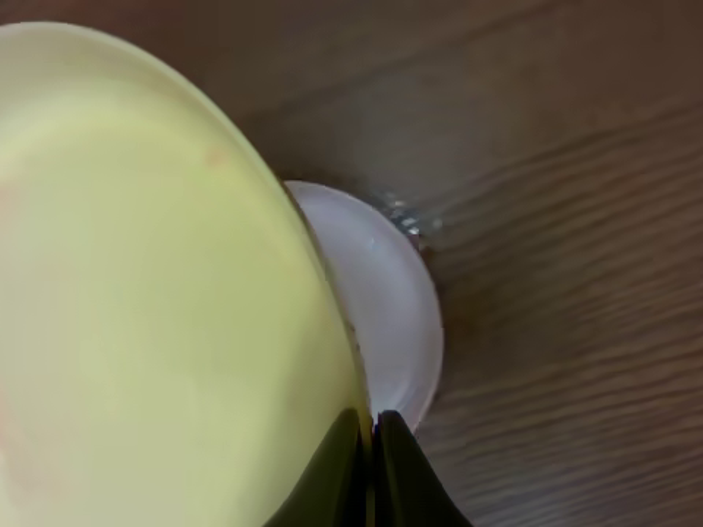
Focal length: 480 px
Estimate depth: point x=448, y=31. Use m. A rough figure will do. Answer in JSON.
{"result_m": 0.28}

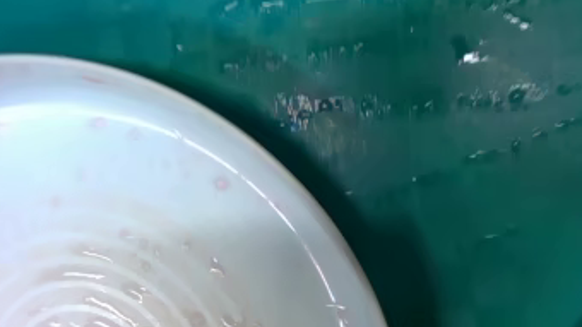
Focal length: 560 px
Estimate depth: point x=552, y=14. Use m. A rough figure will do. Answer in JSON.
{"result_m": 0.13}

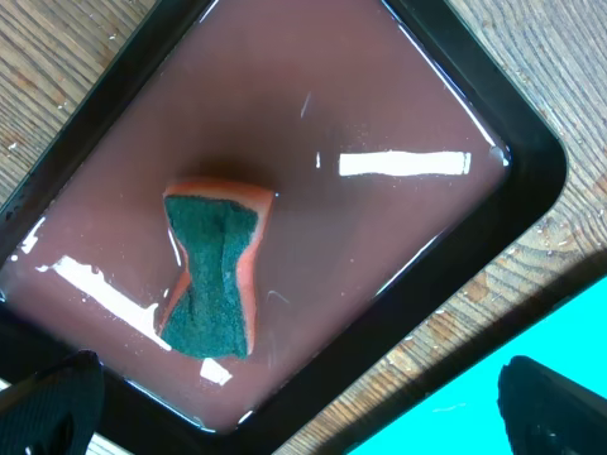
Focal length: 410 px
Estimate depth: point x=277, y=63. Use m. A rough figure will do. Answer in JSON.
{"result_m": 0.20}

